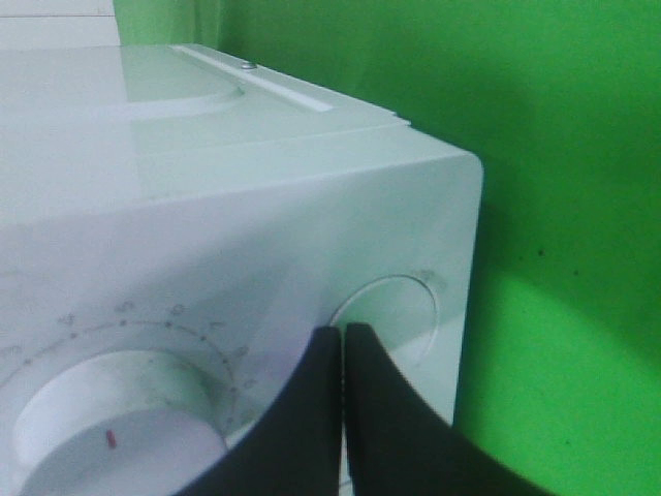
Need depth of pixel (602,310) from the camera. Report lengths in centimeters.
About 12 cm.

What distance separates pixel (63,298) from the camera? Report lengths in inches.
Depth: 4 in.

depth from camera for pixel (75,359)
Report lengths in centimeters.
It's roughly 9 cm from the lens.

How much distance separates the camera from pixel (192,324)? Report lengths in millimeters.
The camera is 102 mm from pixel (192,324).

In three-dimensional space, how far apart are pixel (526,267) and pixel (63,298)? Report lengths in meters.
It comes to 0.11 m.

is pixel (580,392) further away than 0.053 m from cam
yes

